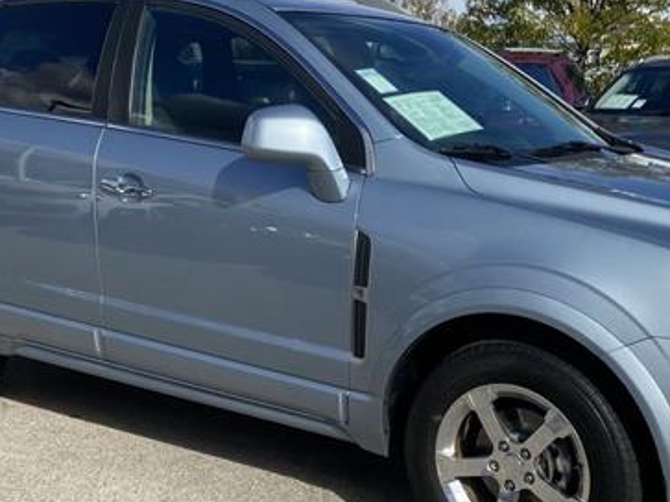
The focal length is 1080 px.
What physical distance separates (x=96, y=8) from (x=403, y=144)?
5.16ft

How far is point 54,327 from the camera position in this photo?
4.36 m

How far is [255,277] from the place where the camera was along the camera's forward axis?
144 inches

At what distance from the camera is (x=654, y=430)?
2890 mm

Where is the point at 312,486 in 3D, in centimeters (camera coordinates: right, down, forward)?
(-8, 88, 403)

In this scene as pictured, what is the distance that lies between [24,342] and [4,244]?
1.36 ft

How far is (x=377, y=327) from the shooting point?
3.39 meters

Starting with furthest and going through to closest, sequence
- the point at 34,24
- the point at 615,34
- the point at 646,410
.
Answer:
the point at 615,34 > the point at 34,24 > the point at 646,410

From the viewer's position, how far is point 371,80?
12.2ft

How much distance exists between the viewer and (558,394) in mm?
3020

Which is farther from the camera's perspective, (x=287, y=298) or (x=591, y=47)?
(x=591, y=47)

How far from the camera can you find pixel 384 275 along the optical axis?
3.36m

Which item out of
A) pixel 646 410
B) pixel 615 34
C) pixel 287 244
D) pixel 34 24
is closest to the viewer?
pixel 646 410

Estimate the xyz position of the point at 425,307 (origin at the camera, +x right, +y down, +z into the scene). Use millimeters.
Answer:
(274, 170, 3262)

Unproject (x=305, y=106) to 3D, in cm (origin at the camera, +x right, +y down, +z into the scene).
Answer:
(-9, -48, 366)

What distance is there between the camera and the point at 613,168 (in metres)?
3.68

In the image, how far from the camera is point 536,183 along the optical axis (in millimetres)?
3251

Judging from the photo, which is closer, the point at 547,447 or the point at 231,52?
the point at 547,447

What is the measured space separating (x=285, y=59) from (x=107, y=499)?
168 cm

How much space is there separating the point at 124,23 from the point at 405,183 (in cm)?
147

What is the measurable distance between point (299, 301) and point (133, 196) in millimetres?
803

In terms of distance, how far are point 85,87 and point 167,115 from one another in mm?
438

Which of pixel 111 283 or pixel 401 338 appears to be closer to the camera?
pixel 401 338
